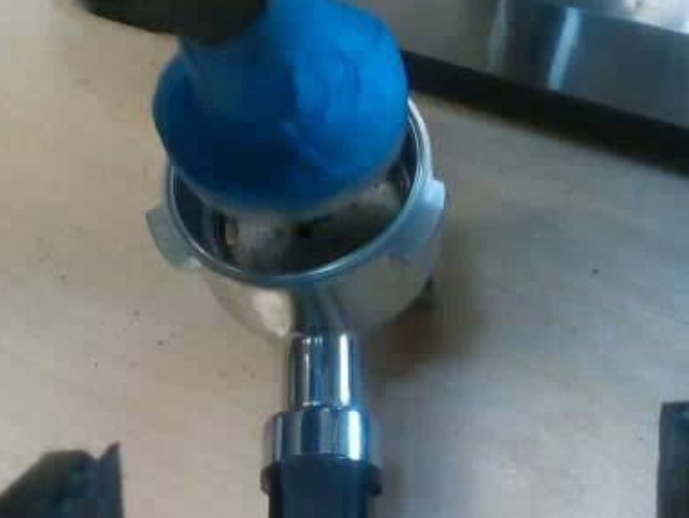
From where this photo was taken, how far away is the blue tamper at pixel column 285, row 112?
0.198m
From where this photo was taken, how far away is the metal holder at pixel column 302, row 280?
0.224m
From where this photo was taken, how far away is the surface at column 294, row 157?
0.202m
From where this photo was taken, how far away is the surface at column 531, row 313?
0.283m
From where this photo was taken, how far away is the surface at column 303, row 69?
0.193m
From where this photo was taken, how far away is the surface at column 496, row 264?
0.294m
